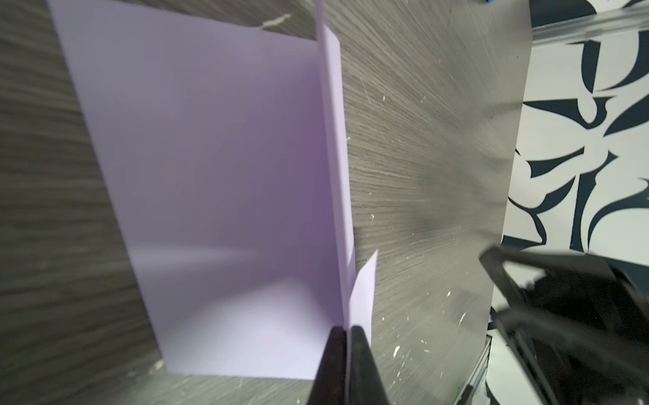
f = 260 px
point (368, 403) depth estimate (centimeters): 6.1
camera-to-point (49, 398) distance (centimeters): 7.2
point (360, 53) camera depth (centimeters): 13.5
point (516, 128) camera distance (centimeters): 53.9
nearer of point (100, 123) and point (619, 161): point (100, 123)
